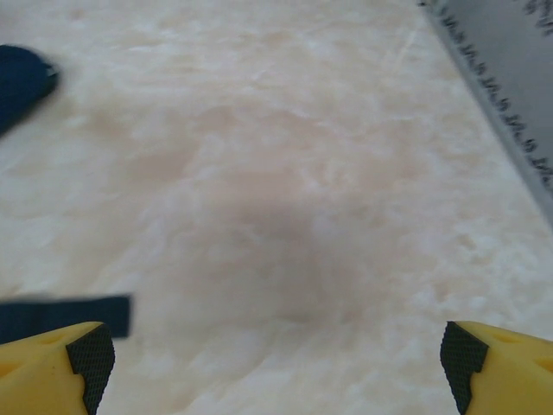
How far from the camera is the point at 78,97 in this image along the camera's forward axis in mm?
266

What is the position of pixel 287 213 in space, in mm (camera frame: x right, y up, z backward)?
(8, -1, -243)

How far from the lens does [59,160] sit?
0.237 metres

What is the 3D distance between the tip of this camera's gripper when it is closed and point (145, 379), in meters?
0.127

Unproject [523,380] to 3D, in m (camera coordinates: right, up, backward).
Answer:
(0.047, -0.033, -0.065)

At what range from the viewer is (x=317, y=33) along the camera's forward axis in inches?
13.72

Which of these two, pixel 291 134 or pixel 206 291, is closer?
pixel 206 291

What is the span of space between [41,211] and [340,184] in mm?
207

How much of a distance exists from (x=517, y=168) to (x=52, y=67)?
39.7 centimetres

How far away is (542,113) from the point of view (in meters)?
0.337

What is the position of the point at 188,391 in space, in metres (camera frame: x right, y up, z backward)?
(-0.048, -0.098, -0.183)

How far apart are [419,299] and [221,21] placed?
0.309 metres

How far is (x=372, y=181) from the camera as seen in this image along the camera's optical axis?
0.267 meters

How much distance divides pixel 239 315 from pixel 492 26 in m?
0.431

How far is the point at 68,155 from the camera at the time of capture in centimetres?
24.0

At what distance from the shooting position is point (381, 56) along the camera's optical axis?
0.345 meters

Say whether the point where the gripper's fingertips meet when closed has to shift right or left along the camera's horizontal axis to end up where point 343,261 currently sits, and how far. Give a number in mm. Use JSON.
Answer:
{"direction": "right", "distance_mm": 45}

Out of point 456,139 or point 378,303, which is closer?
point 378,303

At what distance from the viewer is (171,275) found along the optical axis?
8.29 inches

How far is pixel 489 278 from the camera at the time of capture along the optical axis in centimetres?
24.1

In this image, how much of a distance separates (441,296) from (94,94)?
301 mm

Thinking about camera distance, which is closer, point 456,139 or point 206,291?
point 206,291

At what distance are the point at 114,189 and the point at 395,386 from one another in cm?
21.9

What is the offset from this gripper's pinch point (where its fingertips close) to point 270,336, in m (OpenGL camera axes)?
(-0.004, -0.039, -0.109)

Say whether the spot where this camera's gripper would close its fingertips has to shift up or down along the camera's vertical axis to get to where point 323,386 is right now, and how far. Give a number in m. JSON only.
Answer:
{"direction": "down", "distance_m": 0.065}
